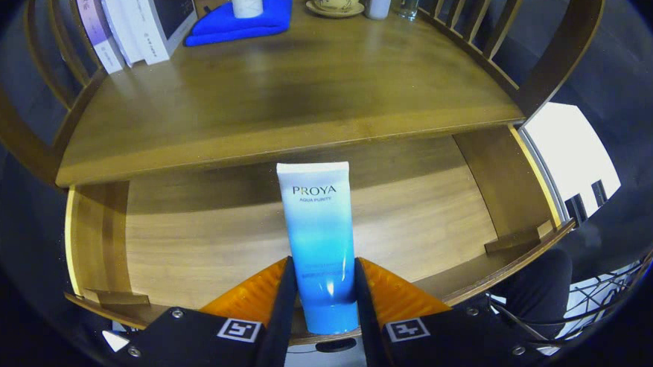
Which lies at a shorter distance from the camera: the blue cloth at pixel x=239, y=24 or the countertop at pixel x=302, y=98? Use a full sentence. Between the blue cloth at pixel x=239, y=24 and the countertop at pixel x=302, y=98, the one closer to the camera is the countertop.
Which lies at a shorter distance from the camera: the open drawer at pixel x=198, y=240 or the blue tube at pixel x=319, y=240? Use a full sentence. Between the open drawer at pixel x=198, y=240 and the blue tube at pixel x=319, y=240, the one closer to the camera is the blue tube.
Which lies at a shorter distance from the camera: the point at x=182, y=100 or the point at x=391, y=183? Use a full sentence. Between the point at x=182, y=100 and the point at x=391, y=183, the one closer to the camera is the point at x=182, y=100.
Which lies at a shorter distance from the camera: the point at x=276, y=24 or the point at x=161, y=80? Use a full sentence. Between the point at x=276, y=24 and the point at x=161, y=80, the one closer to the camera is the point at x=161, y=80.
